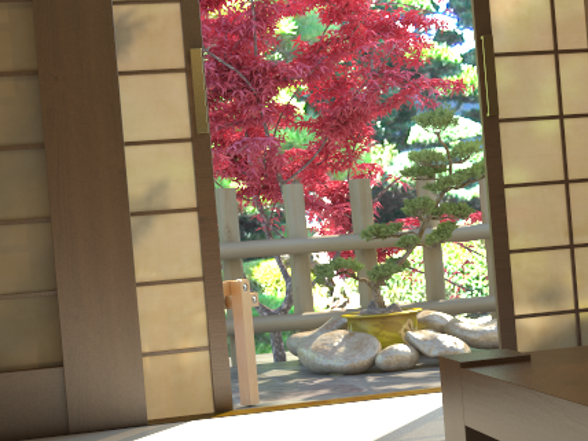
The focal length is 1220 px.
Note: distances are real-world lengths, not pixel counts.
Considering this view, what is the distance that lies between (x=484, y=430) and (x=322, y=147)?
227 inches

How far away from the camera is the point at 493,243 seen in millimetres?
4570

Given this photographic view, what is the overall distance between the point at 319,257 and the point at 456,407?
869cm

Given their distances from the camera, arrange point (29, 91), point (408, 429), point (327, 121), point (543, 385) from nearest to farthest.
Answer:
point (543, 385) → point (408, 429) → point (29, 91) → point (327, 121)

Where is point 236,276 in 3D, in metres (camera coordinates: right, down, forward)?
(-0.32, 0.32, 7.00)

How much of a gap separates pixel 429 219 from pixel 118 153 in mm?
2703

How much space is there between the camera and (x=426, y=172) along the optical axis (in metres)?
6.61

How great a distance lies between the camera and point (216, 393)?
4.39 metres

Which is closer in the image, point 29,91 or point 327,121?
point 29,91

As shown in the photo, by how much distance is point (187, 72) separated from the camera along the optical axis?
440cm

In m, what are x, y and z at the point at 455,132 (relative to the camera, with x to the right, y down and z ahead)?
(1.46, -0.79, 10.92)

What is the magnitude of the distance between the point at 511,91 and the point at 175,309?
59.4 inches

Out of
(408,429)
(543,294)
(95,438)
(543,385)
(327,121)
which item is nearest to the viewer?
(543,385)

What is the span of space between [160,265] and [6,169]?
62 centimetres

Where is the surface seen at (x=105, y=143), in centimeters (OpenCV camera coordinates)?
(-63, -26, 416)

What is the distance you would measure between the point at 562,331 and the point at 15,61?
7.32ft

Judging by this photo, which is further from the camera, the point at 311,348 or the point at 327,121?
the point at 327,121

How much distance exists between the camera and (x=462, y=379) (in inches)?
81.3

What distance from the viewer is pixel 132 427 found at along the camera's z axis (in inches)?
161

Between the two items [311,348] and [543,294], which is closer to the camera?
[543,294]

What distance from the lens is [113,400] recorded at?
4135 millimetres

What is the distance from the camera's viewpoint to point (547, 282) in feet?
15.1

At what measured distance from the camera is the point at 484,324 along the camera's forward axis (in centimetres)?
646
